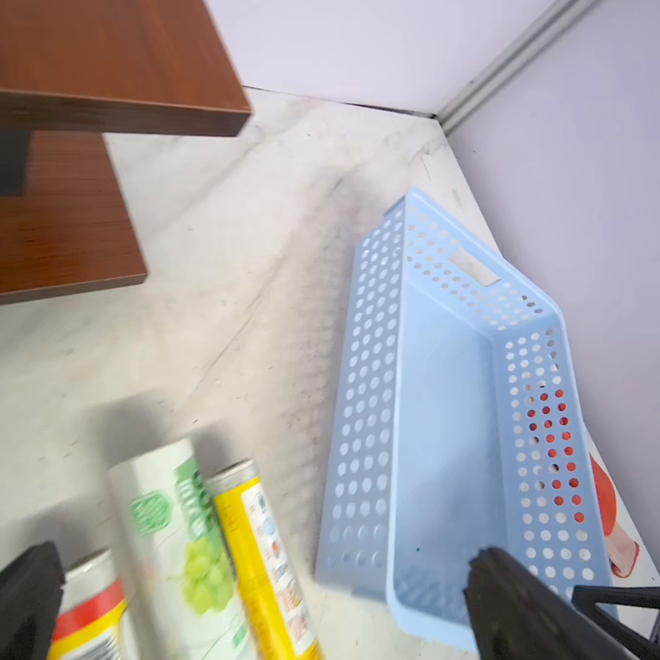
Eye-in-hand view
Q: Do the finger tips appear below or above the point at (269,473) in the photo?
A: below
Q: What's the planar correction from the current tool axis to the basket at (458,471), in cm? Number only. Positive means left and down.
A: -18.2, 21.3
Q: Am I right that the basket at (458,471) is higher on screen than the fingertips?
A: yes
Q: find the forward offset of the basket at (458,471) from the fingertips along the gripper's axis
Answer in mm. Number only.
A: 248
